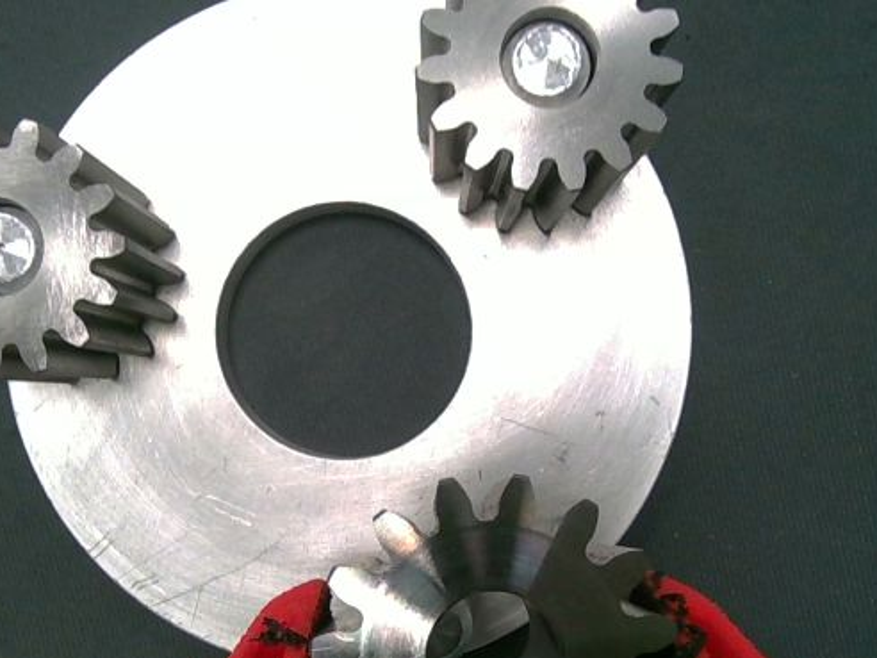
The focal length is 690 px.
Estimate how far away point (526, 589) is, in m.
0.078
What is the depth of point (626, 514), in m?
0.141
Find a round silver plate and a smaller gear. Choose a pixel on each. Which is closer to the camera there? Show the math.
Round silver plate: at (262, 111), depth ~ 13.8 cm
Smaller gear: at (32, 271), depth ~ 11.4 cm
Depths: 11.4 < 13.8
Answer: smaller gear
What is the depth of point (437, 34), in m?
0.111
